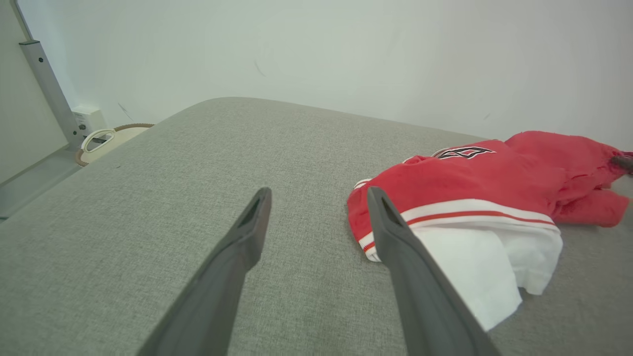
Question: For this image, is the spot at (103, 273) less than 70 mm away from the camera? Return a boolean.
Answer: False

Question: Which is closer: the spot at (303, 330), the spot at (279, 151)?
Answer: The spot at (303, 330).

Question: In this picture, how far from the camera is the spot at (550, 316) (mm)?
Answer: 160 mm.

